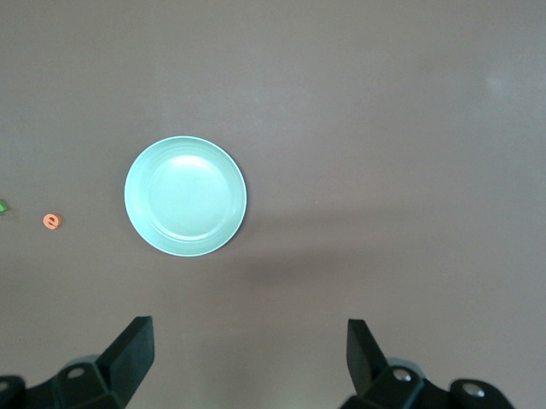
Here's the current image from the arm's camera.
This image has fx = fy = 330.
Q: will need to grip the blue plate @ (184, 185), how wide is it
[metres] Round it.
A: Probably around 0.20 m.
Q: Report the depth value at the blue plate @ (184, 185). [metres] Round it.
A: Looks like 0.56 m.
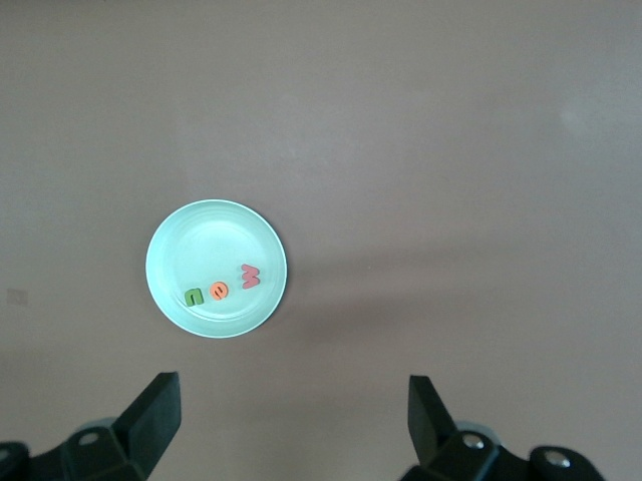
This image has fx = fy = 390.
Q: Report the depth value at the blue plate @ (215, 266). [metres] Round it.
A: Looks like 0.57 m.
